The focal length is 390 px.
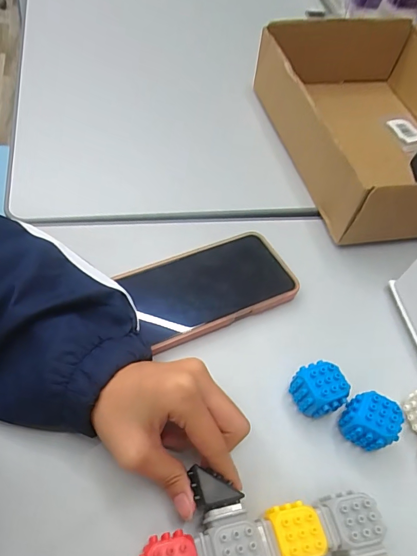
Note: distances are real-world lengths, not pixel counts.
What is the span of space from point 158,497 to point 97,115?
3.581 feet

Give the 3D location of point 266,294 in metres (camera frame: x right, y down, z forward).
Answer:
(0.051, 0.019, 0.364)

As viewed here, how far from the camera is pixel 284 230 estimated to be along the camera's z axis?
447mm

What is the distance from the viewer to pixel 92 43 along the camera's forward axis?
989mm

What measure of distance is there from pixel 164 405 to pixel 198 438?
0.099 ft

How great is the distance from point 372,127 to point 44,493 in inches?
23.22

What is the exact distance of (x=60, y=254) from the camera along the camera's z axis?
32.0 centimetres

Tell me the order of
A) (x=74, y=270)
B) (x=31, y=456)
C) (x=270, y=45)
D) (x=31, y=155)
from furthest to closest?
(x=31, y=155)
(x=270, y=45)
(x=74, y=270)
(x=31, y=456)

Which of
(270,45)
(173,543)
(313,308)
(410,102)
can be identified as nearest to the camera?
(173,543)

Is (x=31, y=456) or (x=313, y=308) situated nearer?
(x=31, y=456)

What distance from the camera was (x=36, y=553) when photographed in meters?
0.215

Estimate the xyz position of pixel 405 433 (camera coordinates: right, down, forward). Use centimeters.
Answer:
(15.8, 12.6, 30.8)

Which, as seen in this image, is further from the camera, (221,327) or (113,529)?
(221,327)

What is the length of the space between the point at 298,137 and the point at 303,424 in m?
0.339

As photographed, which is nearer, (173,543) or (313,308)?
(173,543)

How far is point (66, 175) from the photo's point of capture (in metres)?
1.275

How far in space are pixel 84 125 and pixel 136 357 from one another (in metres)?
1.045

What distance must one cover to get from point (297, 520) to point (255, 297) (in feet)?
0.624

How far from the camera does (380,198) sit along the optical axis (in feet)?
1.274

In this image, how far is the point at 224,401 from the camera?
24.0cm

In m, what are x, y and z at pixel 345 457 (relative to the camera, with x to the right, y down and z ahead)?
(0.106, 0.139, 0.289)

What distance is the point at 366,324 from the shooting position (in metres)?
0.391

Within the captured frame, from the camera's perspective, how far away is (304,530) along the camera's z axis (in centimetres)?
21.8
